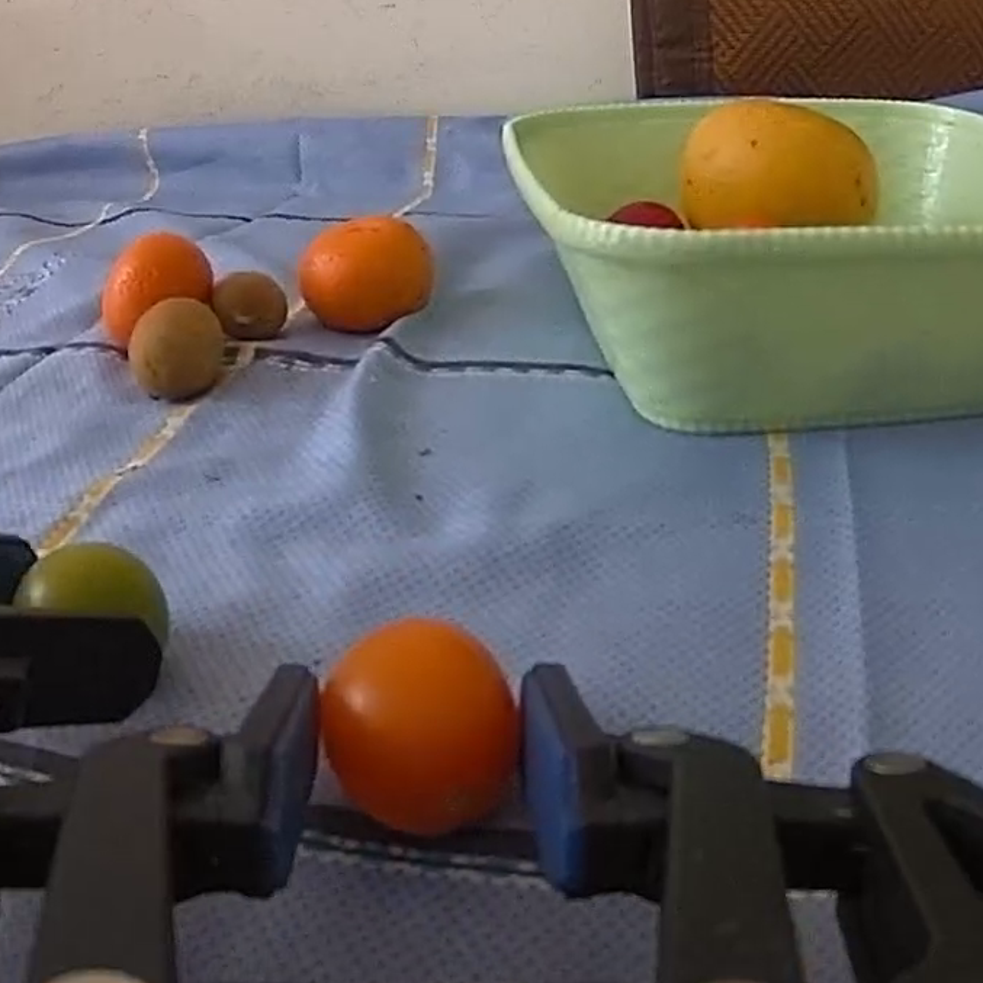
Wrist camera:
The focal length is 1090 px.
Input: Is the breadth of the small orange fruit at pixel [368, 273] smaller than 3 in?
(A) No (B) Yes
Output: (B)
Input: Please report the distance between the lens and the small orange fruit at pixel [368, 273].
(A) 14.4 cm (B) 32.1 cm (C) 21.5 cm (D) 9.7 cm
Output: (B)
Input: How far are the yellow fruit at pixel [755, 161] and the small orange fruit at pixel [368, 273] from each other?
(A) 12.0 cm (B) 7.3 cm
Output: (A)
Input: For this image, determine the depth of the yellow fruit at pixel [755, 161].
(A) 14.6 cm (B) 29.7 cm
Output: (B)
